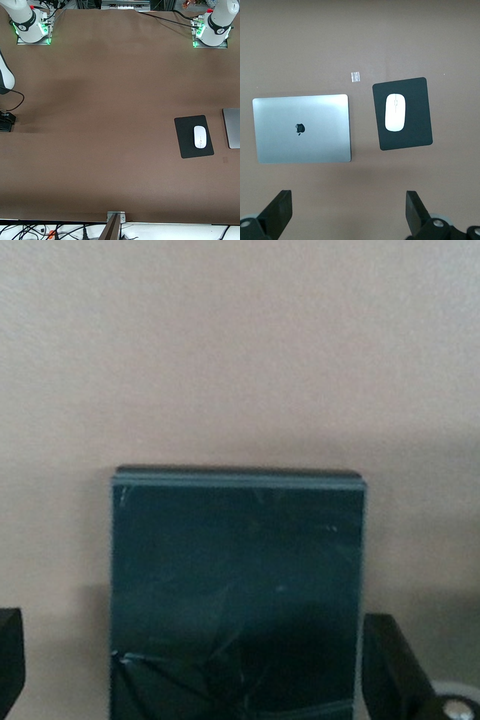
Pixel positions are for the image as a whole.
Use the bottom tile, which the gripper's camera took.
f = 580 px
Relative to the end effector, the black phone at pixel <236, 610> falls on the right.
